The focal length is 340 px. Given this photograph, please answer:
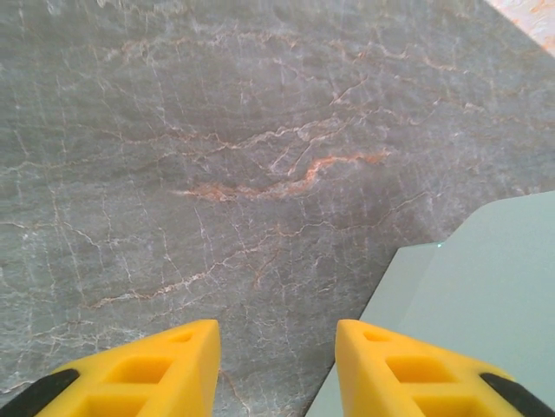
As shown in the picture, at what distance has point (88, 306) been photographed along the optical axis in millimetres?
167

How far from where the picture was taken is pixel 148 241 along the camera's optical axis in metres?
0.185

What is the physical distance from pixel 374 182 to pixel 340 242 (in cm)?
6.0

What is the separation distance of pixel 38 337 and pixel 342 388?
144mm

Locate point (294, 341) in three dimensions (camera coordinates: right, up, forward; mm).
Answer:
(14, -85, 218)

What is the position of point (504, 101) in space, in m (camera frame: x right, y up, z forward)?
(0.266, 0.124, 0.389)

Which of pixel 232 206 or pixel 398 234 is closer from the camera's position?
pixel 232 206

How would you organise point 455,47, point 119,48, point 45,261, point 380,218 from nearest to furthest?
point 45,261 → point 119,48 → point 380,218 → point 455,47

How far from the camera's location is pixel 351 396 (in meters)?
0.079

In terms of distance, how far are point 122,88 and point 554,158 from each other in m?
0.502

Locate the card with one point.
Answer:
[486,296]

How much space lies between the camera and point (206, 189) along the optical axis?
20.4cm

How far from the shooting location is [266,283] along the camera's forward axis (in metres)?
0.215

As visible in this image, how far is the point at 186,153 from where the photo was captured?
0.660ft

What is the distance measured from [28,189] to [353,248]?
20.2cm

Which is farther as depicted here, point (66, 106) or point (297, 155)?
point (297, 155)

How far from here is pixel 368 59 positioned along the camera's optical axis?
0.946 feet

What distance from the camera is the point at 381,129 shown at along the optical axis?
0.931 feet
